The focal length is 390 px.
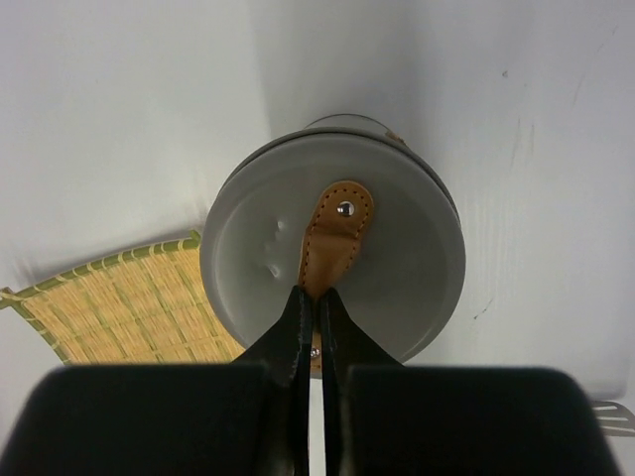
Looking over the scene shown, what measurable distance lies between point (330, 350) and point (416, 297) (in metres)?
0.073

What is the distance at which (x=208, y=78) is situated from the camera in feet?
0.945

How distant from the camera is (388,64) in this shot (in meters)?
0.273

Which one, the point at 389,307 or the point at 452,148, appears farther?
the point at 452,148

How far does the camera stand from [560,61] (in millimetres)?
262

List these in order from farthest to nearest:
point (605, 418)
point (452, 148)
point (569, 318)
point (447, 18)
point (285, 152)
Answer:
point (605, 418)
point (569, 318)
point (452, 148)
point (447, 18)
point (285, 152)

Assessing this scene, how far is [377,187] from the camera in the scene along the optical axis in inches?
5.28

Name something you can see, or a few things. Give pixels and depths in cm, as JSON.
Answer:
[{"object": "lid", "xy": [263, 233], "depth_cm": 14.3}]

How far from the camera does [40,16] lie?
28.4 cm

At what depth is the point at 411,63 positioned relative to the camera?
0.272m

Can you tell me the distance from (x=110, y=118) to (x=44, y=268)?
165mm

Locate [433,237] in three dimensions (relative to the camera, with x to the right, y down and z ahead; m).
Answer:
(0.040, -0.002, 0.140)

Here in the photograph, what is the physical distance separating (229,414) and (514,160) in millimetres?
307

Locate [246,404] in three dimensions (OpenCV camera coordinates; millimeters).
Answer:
(-6, 14, 32)

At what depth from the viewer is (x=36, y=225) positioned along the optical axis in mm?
347

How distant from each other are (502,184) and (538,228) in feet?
0.156

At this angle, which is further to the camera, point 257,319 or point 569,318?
point 569,318

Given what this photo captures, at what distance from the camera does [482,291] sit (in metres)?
0.329
